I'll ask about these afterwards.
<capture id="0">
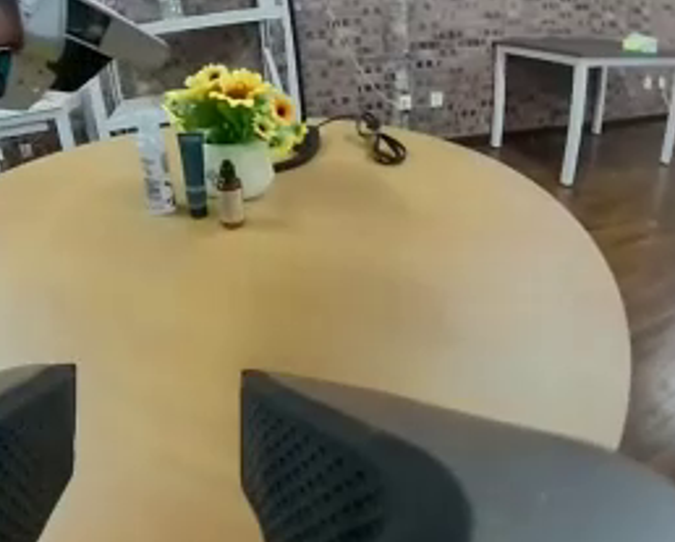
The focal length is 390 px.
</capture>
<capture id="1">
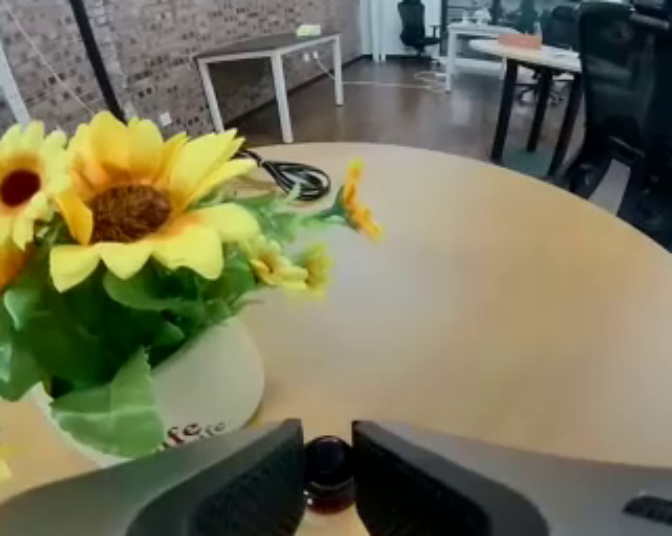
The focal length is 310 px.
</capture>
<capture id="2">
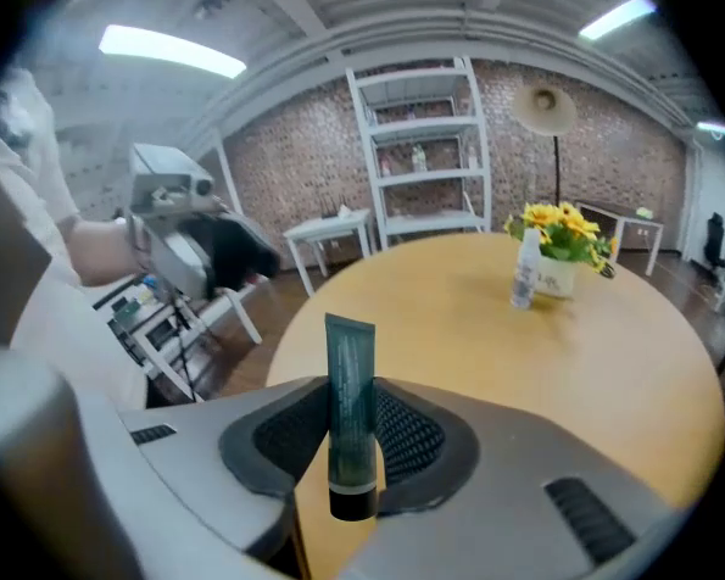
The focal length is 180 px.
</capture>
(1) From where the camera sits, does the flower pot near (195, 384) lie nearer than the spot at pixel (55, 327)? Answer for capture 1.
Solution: No.
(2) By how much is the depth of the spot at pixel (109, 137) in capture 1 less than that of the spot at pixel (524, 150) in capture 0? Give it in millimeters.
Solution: 2782 millimeters.
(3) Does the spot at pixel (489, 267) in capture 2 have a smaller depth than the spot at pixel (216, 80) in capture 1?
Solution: Yes.
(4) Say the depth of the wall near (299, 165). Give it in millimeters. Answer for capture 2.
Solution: 2012 millimeters.
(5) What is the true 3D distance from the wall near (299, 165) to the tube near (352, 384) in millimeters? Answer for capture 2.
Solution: 2664 millimeters.
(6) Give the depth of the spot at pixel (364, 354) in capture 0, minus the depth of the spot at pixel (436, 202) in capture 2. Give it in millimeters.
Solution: -1637 millimeters.
